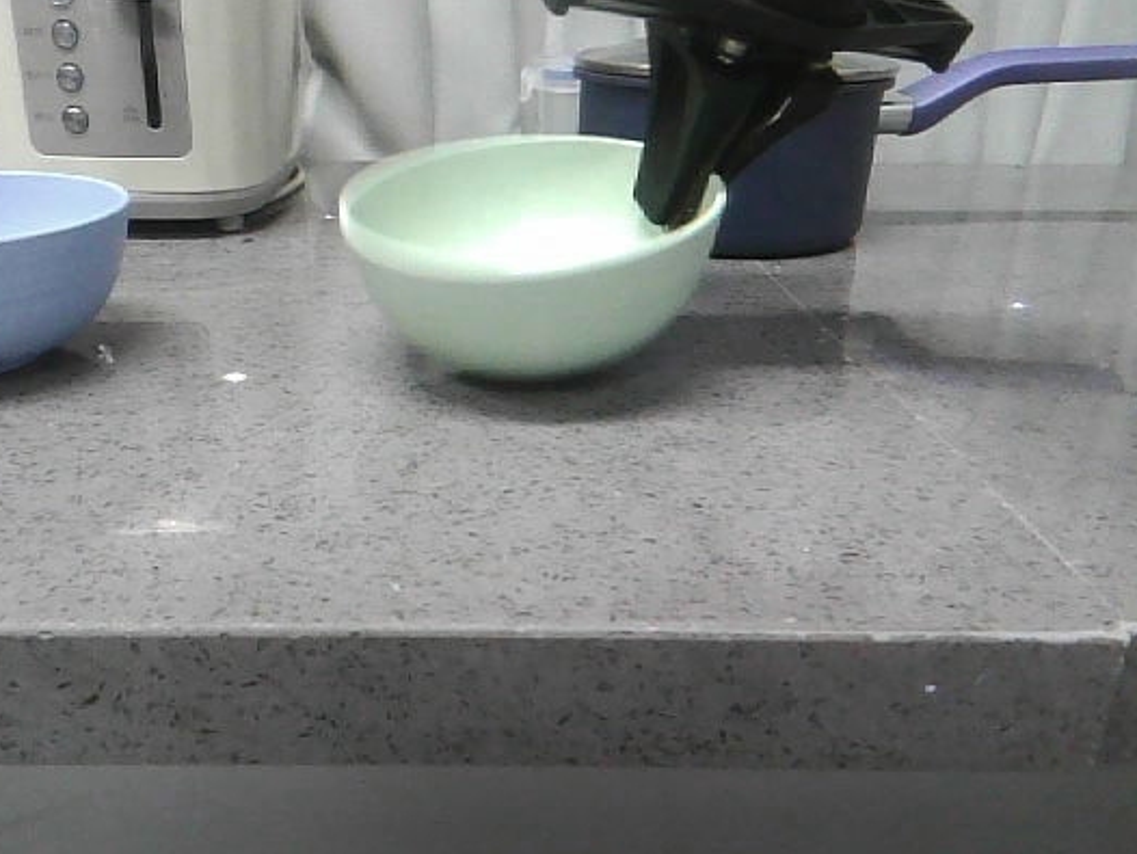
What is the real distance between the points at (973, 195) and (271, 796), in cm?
80.2
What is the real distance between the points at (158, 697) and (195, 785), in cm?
4.7
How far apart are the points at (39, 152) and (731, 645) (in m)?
0.47
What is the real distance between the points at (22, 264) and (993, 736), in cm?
31.4
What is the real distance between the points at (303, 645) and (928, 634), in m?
0.14
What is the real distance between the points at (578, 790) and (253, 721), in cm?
9.1
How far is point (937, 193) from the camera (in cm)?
84.4
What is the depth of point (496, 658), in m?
0.25
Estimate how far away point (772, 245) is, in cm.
54.2
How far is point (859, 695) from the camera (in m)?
0.25
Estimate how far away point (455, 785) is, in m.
0.28
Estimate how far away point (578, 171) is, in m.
0.43
